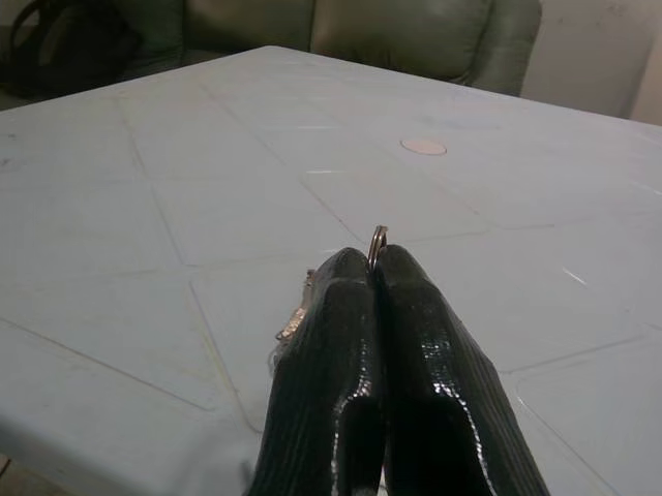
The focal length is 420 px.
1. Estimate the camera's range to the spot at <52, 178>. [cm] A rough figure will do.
Estimated at 29 centimetres.
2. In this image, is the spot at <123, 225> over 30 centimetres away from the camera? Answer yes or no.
No.
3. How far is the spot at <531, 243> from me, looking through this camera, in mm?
288 millimetres, roughly.
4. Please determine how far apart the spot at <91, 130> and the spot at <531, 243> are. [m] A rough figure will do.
Just about 0.38 metres.
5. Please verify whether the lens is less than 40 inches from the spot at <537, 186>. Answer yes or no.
Yes.
